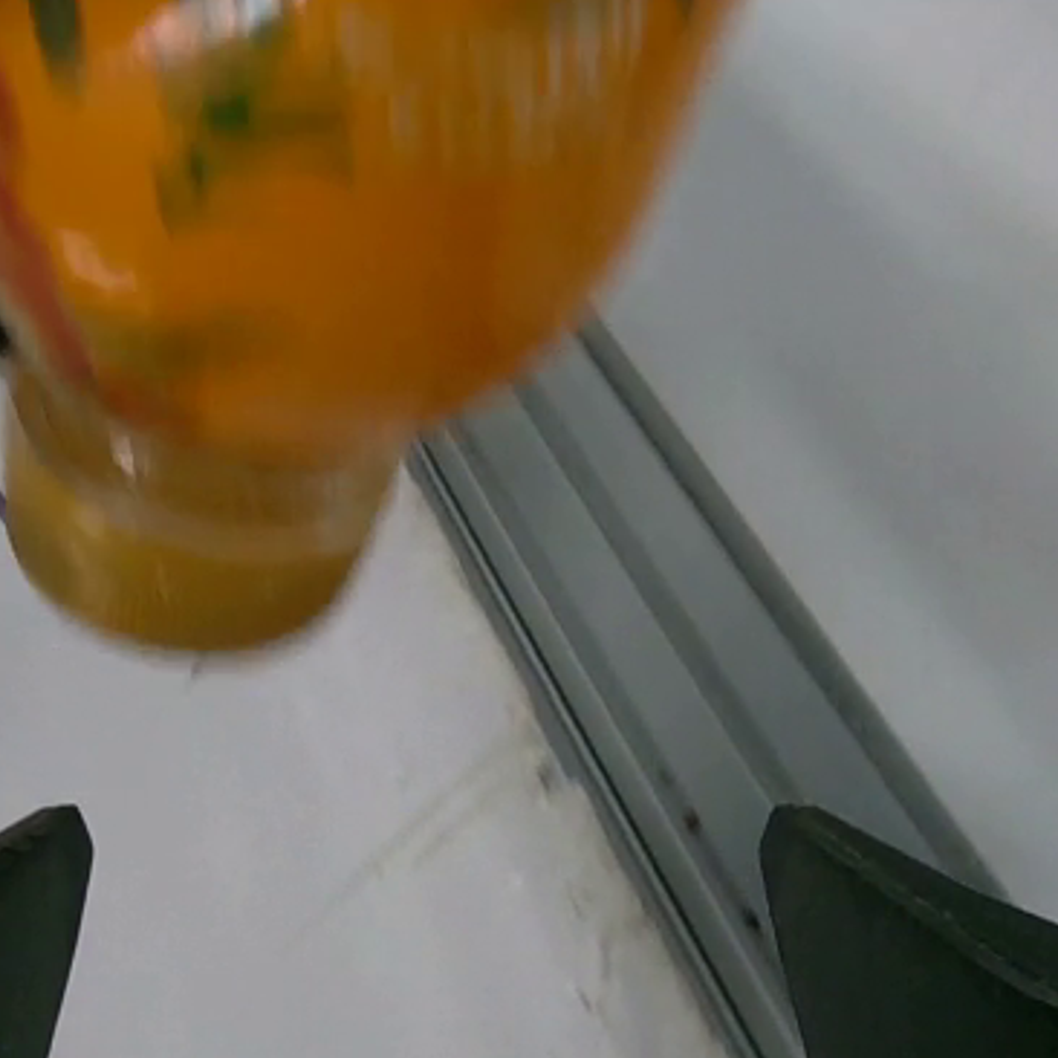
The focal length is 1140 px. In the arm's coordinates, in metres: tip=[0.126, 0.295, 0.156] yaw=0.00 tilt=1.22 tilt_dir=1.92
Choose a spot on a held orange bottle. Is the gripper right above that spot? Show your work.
Held orange bottle: at (281, 218)
Going straight down, the gripper lands at: (906, 874)
Gap right in the image ≈ 0.053 m, ignoring height (the point only appears left of the landing spot because of the viewpoint)
Gap up in the image ≈ 0.032 m
Image right, in the arm's axes = (cos(yaw), sin(yaw)) = (cos(0.00), sin(0.00)) = (1.000, 0.000)
Image up, in the arm's axes = (-sin(yaw), cos(yaw)) = (0.000, 1.000)
Move = gap right × image right + gap up × image up = 0.053 × (1.000, 0.000) + 0.032 × (0.000, 1.000) = (0.053, 0.032) m
Goal = tip + move = (0.126, 0.295) + (0.053, 0.032) = (0.179, 0.327) m
Length of the move = √(0.053² + 0.032²) = 0.062 m
Lined up (within 0.02 m)? 0.062 ≥ 0.02, so no
